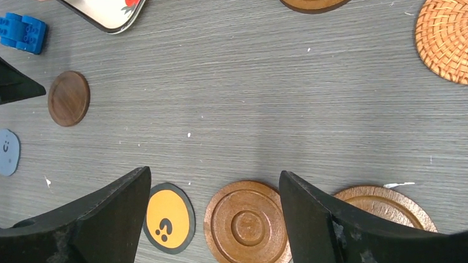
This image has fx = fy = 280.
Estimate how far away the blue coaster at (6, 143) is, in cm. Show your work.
Physical size ≈ 8.6 cm
Opposite edges: (6, 129), (6, 175)
Size in pixels = 175 − 129 = 46 px
Distance = focal length × physical size ÷ size in pixels = 280 × 8.6 ÷ 46 = 52.3 cm
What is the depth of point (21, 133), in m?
0.488
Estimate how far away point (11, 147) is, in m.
0.495
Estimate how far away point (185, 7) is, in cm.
36.3
